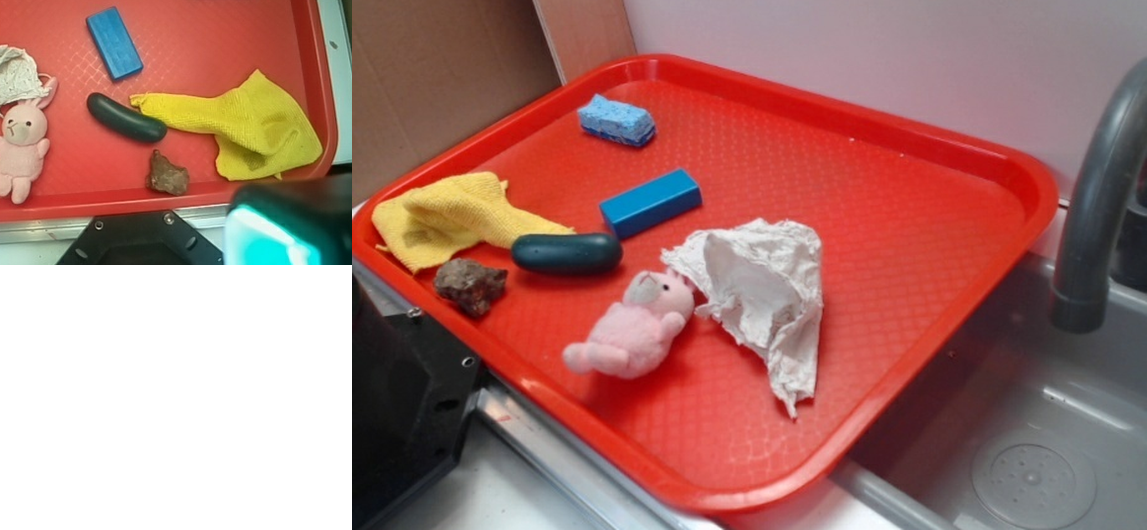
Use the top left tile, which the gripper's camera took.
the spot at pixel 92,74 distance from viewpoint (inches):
11.1
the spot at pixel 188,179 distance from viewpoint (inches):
11.2
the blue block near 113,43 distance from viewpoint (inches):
10.7
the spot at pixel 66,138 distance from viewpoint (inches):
10.8
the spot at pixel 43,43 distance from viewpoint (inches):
10.8
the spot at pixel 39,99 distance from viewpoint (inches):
10.1
